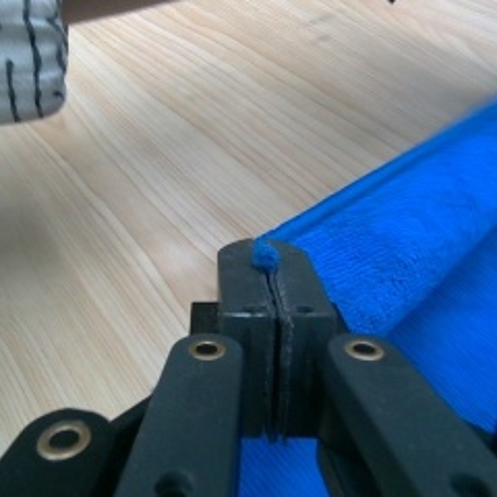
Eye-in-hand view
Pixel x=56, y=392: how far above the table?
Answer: 0.000 metres.
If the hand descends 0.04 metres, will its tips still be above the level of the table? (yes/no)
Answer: Yes.
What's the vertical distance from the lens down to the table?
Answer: 0.156 metres.
